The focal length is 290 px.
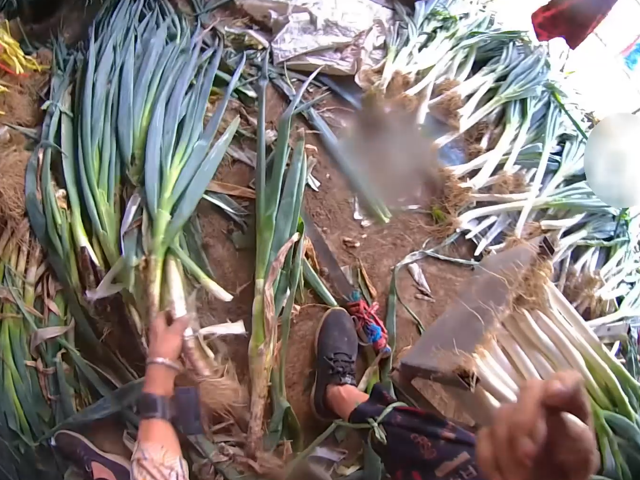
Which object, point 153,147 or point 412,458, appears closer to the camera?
point 412,458

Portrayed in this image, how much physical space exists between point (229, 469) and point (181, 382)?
25.1 cm

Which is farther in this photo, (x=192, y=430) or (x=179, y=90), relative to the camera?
(x=179, y=90)

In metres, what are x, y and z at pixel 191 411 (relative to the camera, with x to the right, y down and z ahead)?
(-0.180, 0.228, 0.318)

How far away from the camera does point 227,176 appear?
0.674 meters

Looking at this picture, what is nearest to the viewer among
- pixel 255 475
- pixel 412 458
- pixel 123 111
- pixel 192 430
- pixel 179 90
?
pixel 412 458

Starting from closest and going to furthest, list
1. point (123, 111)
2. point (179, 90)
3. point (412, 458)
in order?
1. point (412, 458)
2. point (123, 111)
3. point (179, 90)

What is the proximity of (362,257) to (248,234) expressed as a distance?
269mm

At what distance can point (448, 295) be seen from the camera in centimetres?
70.3

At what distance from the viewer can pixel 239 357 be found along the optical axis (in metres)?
0.550

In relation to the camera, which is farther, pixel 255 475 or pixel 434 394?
pixel 434 394

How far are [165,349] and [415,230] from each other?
627 millimetres

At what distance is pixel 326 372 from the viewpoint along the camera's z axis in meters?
0.527

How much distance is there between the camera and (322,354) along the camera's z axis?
55.3 cm

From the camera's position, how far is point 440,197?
746mm

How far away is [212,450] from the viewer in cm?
45.6

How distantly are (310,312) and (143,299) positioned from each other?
35.2 cm

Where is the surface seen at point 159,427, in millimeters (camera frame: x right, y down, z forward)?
(-216, 237, 277)

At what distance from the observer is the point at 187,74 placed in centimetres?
66.8

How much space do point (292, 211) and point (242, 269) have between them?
168 millimetres

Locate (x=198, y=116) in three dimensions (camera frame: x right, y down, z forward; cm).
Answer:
(-30.1, -29.9, 62.3)

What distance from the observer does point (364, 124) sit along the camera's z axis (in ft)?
2.594

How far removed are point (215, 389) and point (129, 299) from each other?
27.8 cm
